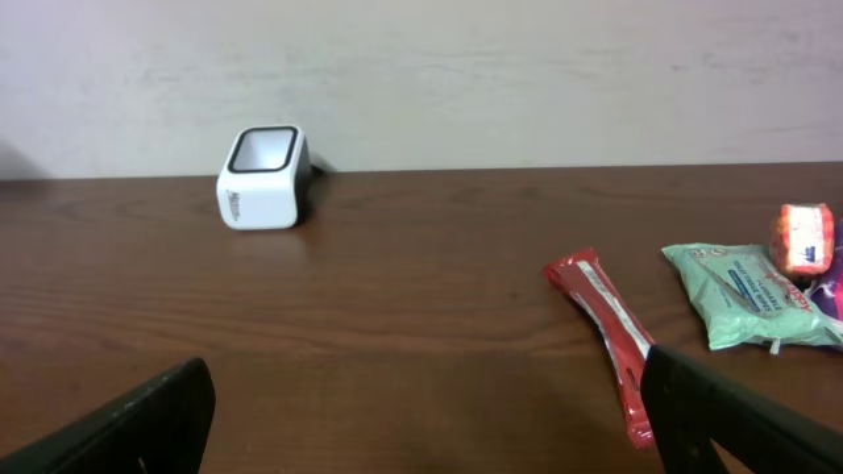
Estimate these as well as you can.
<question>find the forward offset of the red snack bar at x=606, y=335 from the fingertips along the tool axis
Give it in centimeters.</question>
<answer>17.5 cm along the approach axis.</answer>
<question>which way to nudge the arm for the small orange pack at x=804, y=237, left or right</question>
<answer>Going by the photo, right.</answer>
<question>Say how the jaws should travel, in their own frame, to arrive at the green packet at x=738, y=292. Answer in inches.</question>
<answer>Measured from the fingertips in the gripper frame, the green packet at x=738, y=292 lies 9.9 in right, 4.3 in down and 8.5 in forward.</answer>
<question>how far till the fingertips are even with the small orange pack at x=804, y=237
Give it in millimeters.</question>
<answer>228 mm ahead.</answer>
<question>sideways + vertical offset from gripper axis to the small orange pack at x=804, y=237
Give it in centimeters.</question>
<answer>Move the gripper 29.8 cm right and 6.7 cm down.</answer>
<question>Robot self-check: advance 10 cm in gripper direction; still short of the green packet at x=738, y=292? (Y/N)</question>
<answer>Y</answer>
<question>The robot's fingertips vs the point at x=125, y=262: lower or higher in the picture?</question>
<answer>The robot's fingertips are lower in the picture.</answer>
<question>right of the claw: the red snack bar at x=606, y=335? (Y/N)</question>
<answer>Y</answer>
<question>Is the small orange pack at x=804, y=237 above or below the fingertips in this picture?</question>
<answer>In the picture, the small orange pack at x=804, y=237 is above the fingertips.</answer>
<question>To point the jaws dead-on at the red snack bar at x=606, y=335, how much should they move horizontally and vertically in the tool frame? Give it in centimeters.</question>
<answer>The sideways and vertical offset from the gripper's axis to the red snack bar at x=606, y=335 is 13.3 cm right and 11.9 cm down.</answer>
